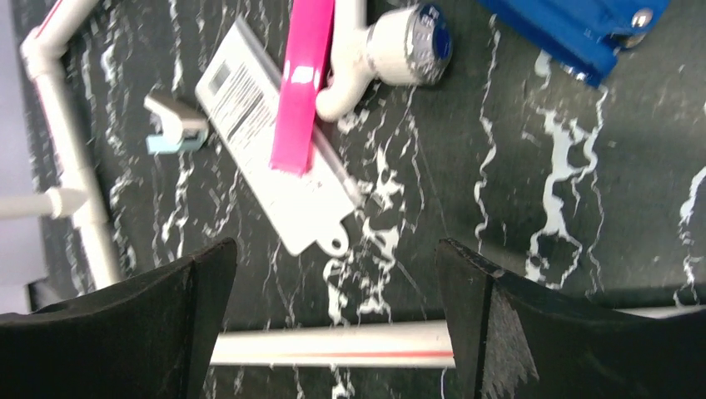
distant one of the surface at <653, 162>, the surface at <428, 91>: the surface at <428, 91>
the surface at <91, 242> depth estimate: 42.4 cm
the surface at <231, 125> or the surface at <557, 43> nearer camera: the surface at <557, 43>
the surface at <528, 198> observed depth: 19.0 cm
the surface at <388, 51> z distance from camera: 18.0 cm
